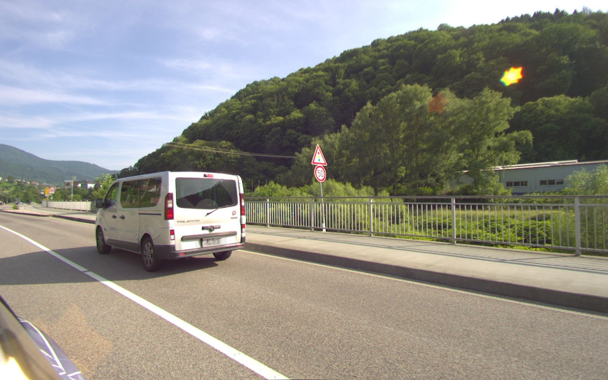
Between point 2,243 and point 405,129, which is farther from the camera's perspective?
point 405,129

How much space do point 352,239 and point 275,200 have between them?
3706 millimetres

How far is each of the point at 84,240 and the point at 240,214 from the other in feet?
29.3

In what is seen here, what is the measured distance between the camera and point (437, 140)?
62.1 meters

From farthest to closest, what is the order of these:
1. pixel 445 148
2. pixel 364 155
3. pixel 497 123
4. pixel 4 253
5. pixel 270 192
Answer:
pixel 364 155 > pixel 445 148 > pixel 497 123 > pixel 4 253 > pixel 270 192

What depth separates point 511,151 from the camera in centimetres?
5696

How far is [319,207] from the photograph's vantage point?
11.0 meters

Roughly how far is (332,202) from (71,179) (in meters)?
37.1

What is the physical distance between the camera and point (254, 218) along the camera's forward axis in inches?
226

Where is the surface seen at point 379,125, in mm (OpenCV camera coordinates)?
(18903, -14352, 74041)

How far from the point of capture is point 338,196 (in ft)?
34.3

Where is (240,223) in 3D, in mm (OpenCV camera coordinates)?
(-1019, 581, 5459)

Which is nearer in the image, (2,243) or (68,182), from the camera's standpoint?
(2,243)

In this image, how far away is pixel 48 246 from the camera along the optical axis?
32.3ft

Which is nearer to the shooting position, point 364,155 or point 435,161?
point 435,161

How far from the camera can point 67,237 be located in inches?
475

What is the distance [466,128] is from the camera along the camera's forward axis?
60617 millimetres

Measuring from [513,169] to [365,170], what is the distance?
31646 mm

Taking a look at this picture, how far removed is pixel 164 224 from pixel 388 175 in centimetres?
6858

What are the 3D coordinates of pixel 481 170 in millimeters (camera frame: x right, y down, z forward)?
(34408, -3327, 59565)

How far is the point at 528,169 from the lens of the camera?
220ft

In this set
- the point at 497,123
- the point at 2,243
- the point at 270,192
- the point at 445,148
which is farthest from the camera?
the point at 445,148

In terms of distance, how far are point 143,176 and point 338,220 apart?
6.10 meters
